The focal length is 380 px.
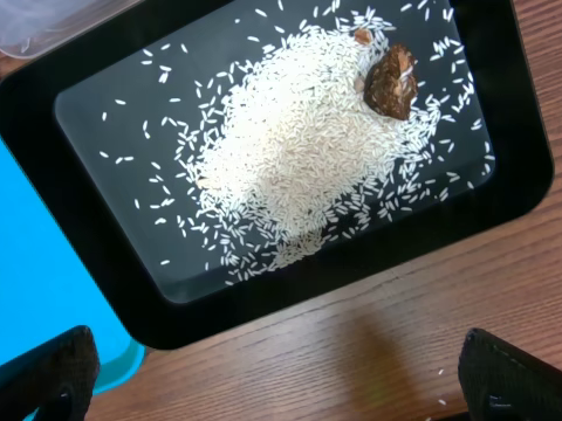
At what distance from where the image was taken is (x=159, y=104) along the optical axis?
0.24 m

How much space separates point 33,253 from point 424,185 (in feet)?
0.91

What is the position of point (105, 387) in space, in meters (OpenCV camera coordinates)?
(-0.133, 0.135, 0.285)

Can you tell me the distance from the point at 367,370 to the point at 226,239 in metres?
0.15

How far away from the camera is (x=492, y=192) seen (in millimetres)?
241

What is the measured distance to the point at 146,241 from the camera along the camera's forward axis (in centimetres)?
26.4

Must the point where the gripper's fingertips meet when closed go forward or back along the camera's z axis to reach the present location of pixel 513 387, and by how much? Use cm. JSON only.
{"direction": "back", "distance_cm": 2.0}

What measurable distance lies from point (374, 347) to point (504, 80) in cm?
20.0

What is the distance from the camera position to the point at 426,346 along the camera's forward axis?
287mm

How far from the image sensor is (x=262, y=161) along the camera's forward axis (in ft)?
0.80

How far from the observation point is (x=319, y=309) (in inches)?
11.00

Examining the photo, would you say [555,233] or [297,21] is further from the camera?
[555,233]

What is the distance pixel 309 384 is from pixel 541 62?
0.27 metres

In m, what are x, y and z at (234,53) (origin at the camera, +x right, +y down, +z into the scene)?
(-0.028, -0.094, 0.226)

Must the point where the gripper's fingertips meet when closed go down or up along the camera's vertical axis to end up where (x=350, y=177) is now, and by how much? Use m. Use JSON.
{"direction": "up", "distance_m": 0.056}

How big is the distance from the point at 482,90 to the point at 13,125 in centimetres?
27.3

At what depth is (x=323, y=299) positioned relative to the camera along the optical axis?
0.909ft

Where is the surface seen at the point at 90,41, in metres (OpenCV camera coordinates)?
(-0.099, -0.088, 0.196)

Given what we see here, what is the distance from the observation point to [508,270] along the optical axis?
0.27 meters

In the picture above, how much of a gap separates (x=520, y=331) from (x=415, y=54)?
0.21 metres

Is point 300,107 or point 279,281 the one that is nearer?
point 300,107

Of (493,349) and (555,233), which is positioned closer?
(493,349)

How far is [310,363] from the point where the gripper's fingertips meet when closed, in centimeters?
21.7

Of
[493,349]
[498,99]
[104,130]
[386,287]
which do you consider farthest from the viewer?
[386,287]

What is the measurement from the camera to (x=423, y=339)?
28.5 cm

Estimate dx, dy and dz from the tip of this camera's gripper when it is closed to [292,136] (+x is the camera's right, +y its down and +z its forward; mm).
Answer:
(8, -81, 142)

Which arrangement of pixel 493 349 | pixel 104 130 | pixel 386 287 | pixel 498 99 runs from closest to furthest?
1. pixel 493 349
2. pixel 498 99
3. pixel 104 130
4. pixel 386 287
